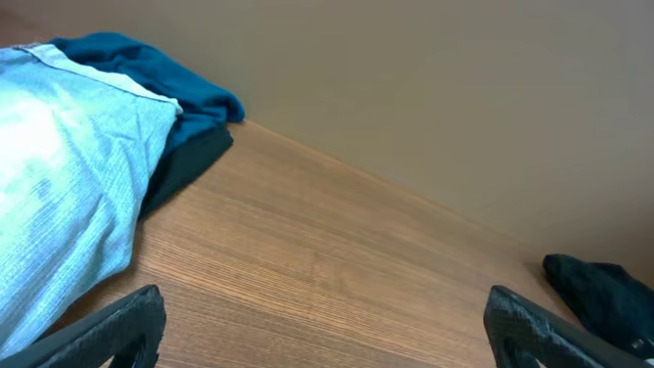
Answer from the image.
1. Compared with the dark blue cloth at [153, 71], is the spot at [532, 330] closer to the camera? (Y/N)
Y
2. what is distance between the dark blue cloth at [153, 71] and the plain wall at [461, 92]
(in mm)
483 mm
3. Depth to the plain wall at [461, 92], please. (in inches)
22.2 in
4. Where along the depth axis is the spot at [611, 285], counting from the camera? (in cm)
57.2 cm
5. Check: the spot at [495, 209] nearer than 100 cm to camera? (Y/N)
Y
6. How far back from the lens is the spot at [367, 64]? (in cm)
54.2 cm
